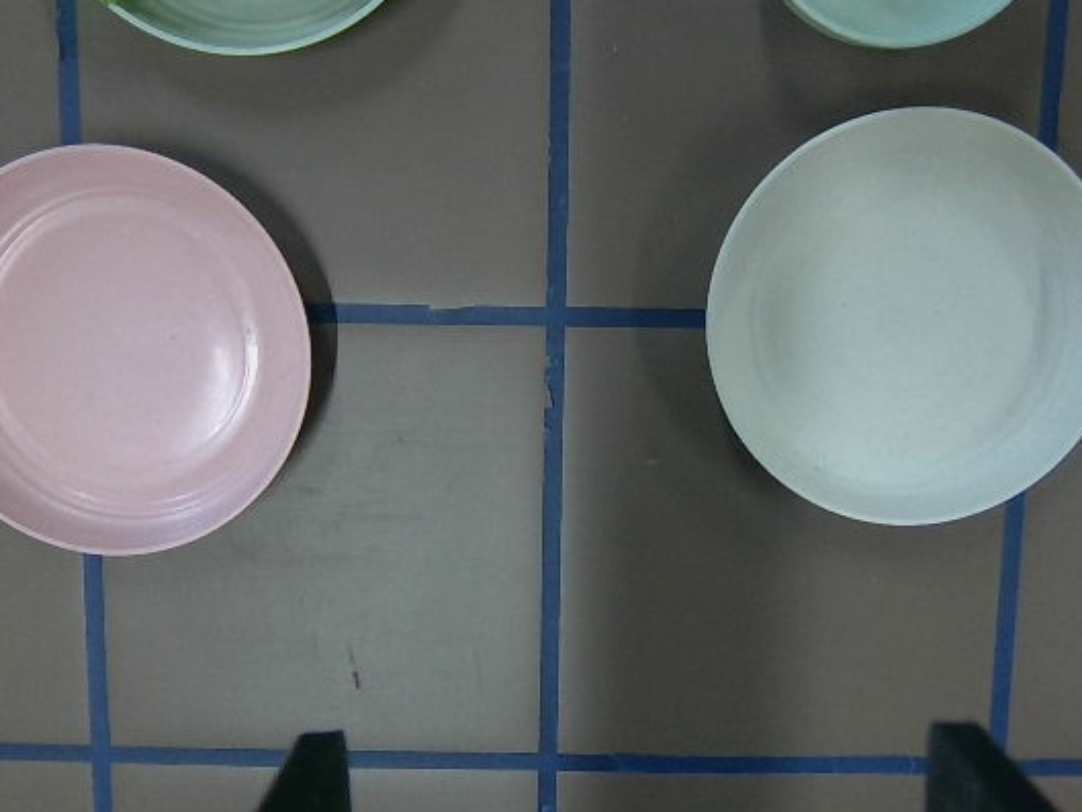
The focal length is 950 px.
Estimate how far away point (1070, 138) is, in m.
0.471
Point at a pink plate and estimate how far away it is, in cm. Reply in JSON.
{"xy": [109, 344], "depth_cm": 48.6}
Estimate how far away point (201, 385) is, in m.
0.489
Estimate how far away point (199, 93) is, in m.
0.472
